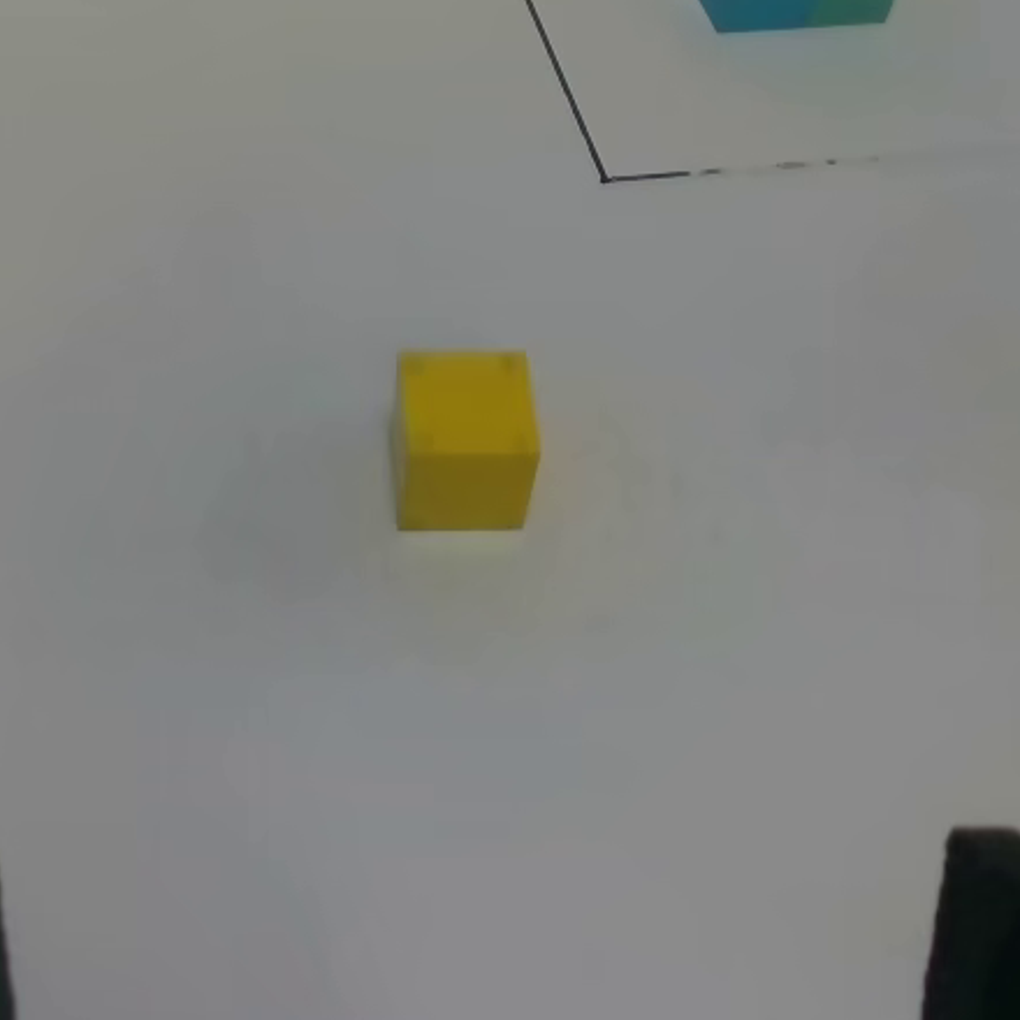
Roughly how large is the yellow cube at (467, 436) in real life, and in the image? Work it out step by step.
Physical size: about 5.5 cm
Endpoints: (467, 353), (467, 529)
Size in pixels = 529 - 353 = 176 px
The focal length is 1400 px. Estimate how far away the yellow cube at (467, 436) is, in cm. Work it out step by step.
Distance = focal length * physical size / size in pixels = 1400 * 5.5 / 176 = 43.8 cm
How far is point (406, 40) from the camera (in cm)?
59.2
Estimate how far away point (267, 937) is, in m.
0.36
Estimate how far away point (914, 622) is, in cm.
43.5
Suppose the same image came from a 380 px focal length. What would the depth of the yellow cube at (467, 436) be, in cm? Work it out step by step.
Distance = focal length * physical size / size in pixels = 380 * 5.5 / 176 = 11.9 cm
